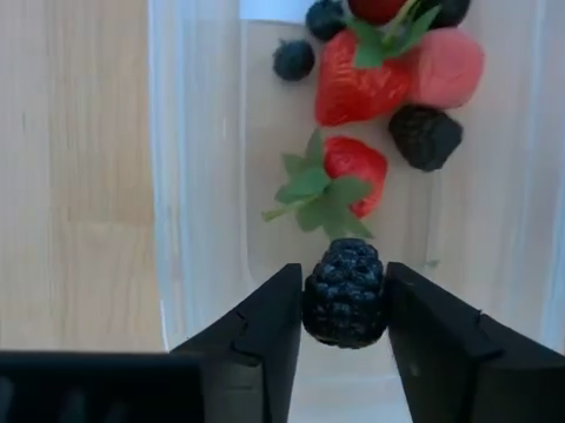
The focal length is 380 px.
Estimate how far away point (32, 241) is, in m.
0.141
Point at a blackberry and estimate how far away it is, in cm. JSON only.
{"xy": [344, 291], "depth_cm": 9.1}
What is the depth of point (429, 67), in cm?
12.8
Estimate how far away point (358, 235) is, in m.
0.157
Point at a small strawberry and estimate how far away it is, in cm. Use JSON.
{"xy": [345, 170], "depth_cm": 13.7}
